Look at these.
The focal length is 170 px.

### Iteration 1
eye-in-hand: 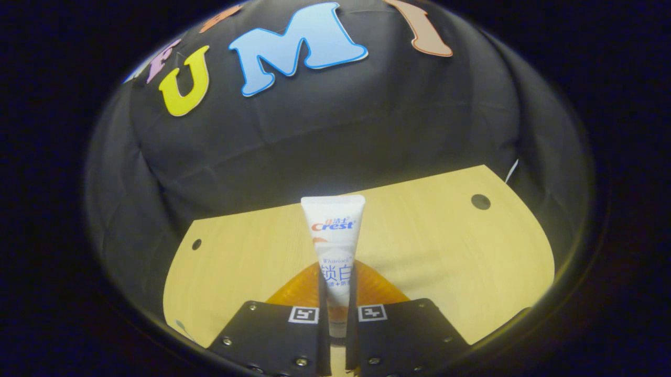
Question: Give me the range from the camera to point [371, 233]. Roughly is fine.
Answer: I'd estimate 0.35 m.

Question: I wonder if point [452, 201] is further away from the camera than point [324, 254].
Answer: Yes.


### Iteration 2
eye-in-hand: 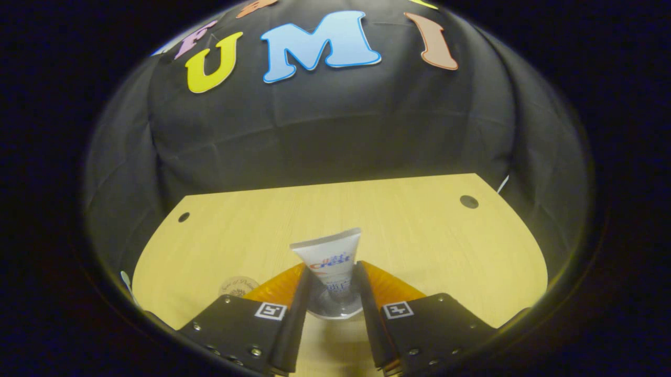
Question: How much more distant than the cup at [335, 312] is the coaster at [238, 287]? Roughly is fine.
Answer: 0.10 m.

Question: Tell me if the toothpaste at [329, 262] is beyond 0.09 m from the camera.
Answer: Yes.

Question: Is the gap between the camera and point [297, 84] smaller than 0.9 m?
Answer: Yes.


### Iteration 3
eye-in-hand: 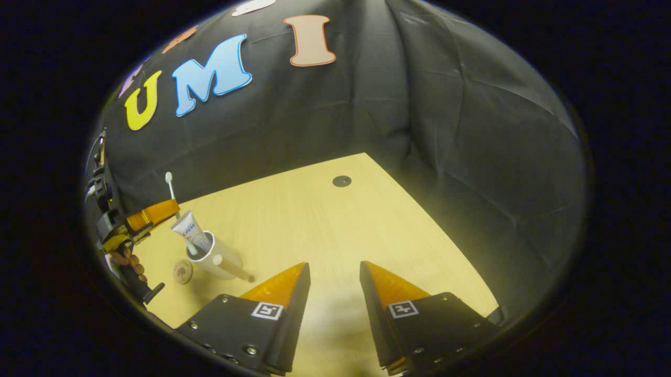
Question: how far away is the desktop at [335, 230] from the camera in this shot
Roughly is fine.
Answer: About 0.36 m.

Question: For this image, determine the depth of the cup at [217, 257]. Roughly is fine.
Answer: The cup at [217, 257] sits about 0.20 m away.

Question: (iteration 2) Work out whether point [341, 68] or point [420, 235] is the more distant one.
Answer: It's point [341, 68].

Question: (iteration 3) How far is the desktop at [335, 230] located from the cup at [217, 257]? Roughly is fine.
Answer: Straight line: 0.25 m.

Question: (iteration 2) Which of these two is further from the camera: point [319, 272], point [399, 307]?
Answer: Point [319, 272] is the farther one.

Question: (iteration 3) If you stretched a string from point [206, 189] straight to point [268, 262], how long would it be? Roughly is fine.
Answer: 0.53 m

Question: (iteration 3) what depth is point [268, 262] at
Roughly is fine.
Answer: That's 0.30 m.

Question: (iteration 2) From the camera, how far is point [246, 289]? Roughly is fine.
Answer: 0.21 m from the camera.

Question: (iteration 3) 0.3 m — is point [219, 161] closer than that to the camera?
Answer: No.

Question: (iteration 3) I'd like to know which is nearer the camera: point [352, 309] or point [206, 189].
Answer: Closer: point [352, 309]

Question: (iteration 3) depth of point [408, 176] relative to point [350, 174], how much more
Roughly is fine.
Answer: 0.14 m, approximately.

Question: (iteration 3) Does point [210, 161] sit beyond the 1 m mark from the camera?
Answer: No.

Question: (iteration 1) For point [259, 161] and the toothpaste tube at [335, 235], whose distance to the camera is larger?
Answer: Point [259, 161] is more distant.

